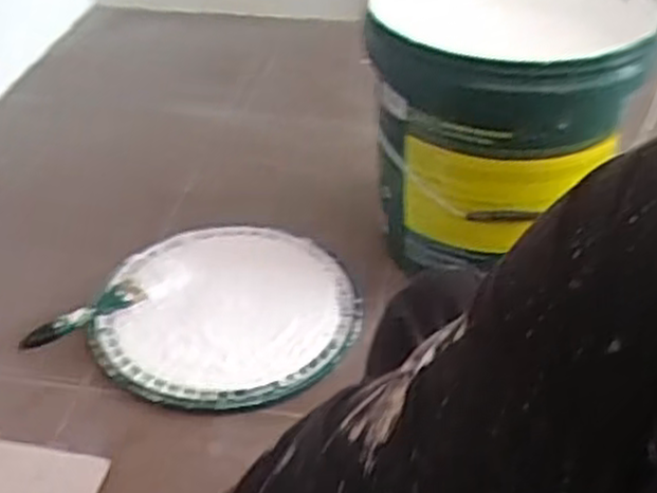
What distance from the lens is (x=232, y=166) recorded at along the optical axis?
144.1cm

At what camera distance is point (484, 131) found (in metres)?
0.889

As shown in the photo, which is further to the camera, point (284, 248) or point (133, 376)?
point (284, 248)

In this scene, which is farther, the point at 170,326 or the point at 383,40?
the point at 170,326

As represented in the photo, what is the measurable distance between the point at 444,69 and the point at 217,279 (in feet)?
1.323

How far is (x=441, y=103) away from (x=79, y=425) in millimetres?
505

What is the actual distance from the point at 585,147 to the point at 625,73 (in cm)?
9.1

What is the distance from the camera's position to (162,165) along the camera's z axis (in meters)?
1.393

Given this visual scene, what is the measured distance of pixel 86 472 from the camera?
0.836m

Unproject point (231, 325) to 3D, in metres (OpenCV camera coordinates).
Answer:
(-0.115, 0.093, 0.995)

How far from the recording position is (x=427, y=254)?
1.041 meters

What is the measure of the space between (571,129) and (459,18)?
1.492ft

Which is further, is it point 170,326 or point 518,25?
point 518,25

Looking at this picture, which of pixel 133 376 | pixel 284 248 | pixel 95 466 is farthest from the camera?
pixel 284 248

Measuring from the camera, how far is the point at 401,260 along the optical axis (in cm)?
108.4

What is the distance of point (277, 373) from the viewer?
3.098 feet

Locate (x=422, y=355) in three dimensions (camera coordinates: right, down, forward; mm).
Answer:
(34, 40, 305)

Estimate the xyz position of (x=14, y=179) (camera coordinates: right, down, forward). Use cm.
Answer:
(-52.9, -11.3, 141.0)

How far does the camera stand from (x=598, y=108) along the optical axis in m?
0.893

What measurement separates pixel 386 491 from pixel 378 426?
0.022 metres

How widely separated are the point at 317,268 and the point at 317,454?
2.597 feet

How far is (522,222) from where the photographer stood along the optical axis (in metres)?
0.959

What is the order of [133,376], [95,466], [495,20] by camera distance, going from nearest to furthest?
[95,466]
[133,376]
[495,20]
